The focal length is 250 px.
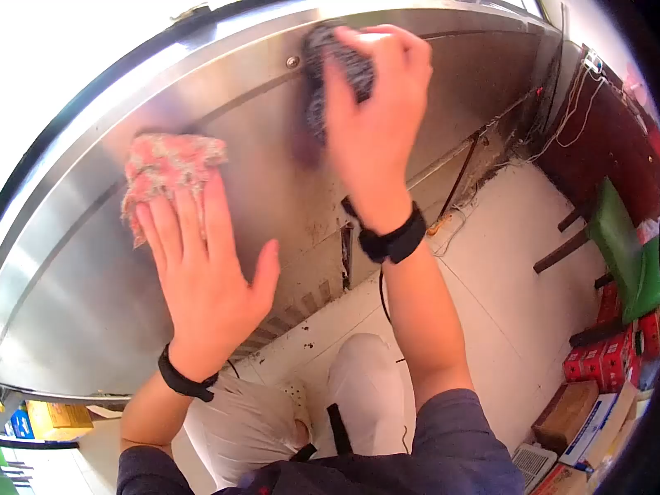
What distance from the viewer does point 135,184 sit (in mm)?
127

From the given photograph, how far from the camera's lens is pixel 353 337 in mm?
572

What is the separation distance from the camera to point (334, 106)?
162mm

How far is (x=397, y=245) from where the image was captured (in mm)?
211

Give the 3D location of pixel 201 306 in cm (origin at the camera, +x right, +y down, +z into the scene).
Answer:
(-9.7, 4.6, 17.3)

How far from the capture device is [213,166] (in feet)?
0.492

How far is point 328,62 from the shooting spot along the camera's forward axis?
145 millimetres

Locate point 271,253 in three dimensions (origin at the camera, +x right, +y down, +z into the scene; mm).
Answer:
(-50, 5, 215)

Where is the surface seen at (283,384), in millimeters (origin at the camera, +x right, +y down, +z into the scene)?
(-133, 431, 701)

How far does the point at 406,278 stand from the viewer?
0.255m

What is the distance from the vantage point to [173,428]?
0.222 metres

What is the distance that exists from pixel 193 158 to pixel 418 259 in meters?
0.221

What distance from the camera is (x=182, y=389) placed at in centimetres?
19.4
